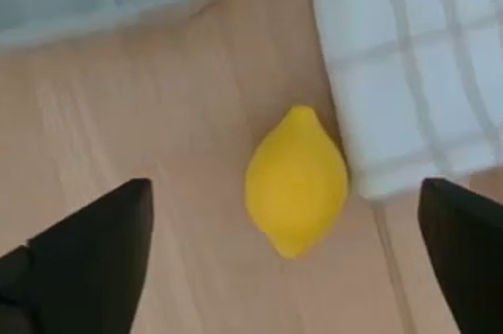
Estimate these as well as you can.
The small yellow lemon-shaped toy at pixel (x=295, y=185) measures 46 mm across.
